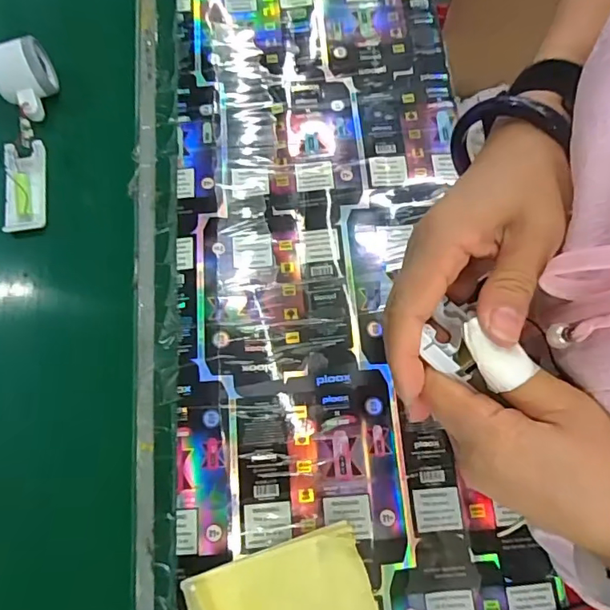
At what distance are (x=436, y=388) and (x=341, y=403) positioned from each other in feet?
0.77

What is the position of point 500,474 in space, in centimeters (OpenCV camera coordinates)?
(8.1, 7.0, 20.9)

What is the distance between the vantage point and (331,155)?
0.55 m

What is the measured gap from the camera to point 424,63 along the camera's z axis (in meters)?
0.58

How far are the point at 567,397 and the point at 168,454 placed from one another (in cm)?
34.3

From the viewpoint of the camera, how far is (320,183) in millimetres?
536

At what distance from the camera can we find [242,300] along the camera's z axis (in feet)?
1.62

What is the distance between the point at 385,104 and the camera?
0.57 metres

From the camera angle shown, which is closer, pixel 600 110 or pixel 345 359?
pixel 600 110

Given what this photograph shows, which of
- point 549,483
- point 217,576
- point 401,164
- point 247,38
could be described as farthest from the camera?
point 247,38

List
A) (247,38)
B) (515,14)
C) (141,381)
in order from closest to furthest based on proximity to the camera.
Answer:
1. (141,381)
2. (247,38)
3. (515,14)

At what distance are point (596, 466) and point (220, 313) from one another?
0.35m

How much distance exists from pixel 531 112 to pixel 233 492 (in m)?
0.36

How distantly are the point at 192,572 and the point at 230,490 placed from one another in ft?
0.23

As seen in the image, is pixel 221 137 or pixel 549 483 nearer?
pixel 549 483

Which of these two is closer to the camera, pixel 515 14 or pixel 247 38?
pixel 247 38

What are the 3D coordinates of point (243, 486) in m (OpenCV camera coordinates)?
(-0.053, 0.157, 0.436)

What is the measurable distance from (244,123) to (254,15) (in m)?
0.16

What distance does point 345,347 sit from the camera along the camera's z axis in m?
0.48

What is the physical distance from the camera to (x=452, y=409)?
0.23 metres

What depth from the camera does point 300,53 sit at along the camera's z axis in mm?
599

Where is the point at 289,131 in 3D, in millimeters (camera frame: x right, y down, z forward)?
(-17, -192, 562)

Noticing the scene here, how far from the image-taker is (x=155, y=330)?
487 millimetres
